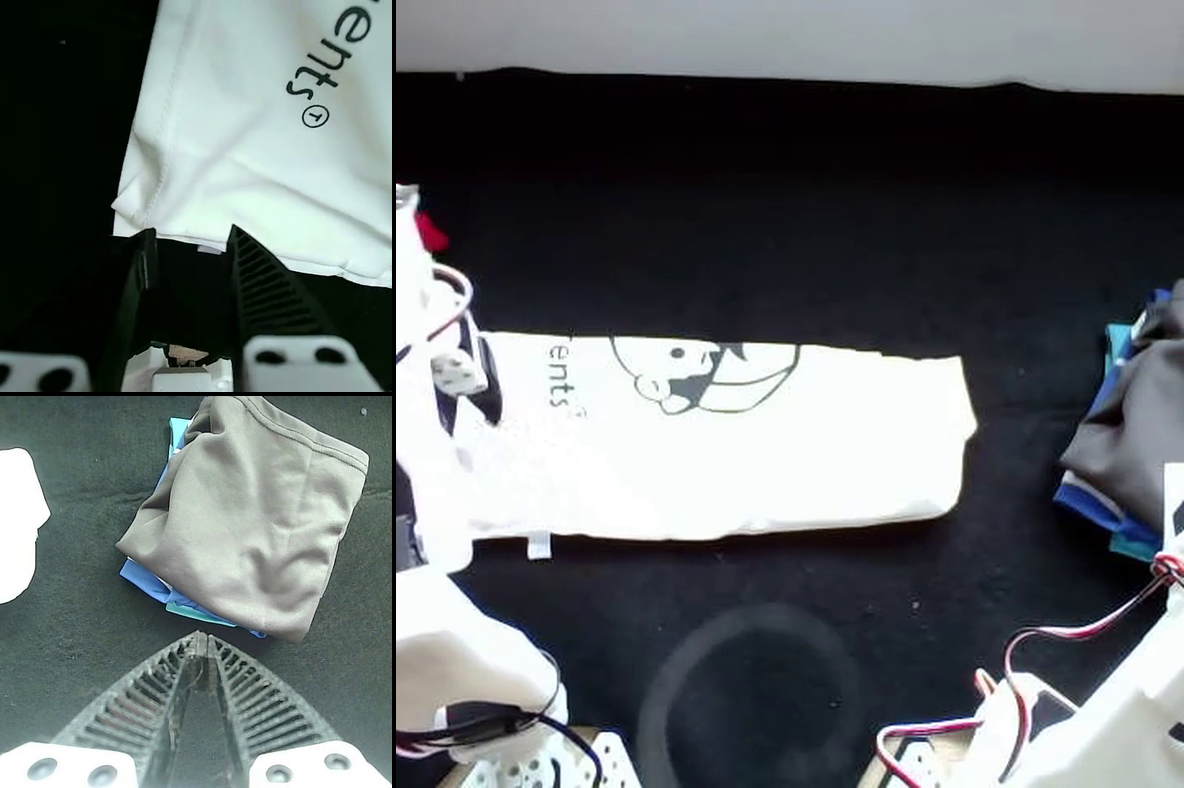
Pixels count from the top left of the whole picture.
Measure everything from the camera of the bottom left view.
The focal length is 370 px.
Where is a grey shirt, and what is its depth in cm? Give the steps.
Position in the image: (250, 535)
Edges: (202, 605), (301, 421)
Span in pixels = √((301 - 202)² + (605 - 421)²) = 209 px
Real span ≈ 17.1 cm
Depth = focal length · real span / span in pixels = 370 · 17.1 / 209 = 30.3 cm
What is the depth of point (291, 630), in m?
0.292
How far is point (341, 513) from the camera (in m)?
0.302
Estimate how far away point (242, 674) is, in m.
0.107
